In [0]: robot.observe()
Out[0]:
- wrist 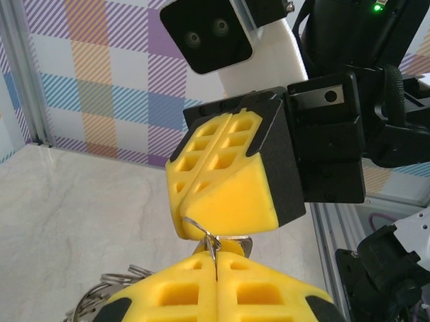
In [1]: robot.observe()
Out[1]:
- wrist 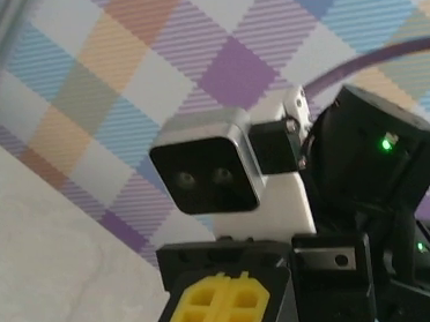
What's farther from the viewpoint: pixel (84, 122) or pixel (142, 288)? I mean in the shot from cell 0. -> pixel (84, 122)
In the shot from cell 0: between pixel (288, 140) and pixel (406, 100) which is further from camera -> pixel (406, 100)
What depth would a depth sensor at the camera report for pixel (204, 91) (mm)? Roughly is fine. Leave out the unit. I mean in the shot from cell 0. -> 634
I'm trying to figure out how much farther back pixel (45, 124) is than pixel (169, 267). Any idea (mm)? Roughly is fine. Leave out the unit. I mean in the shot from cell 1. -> 540
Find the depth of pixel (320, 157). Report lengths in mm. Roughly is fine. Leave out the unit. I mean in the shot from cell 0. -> 151
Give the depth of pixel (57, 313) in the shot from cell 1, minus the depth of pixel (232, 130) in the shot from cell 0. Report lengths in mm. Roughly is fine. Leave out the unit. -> 384
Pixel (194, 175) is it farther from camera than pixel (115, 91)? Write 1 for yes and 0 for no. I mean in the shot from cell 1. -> 0
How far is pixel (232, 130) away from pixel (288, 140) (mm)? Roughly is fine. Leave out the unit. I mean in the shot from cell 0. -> 27
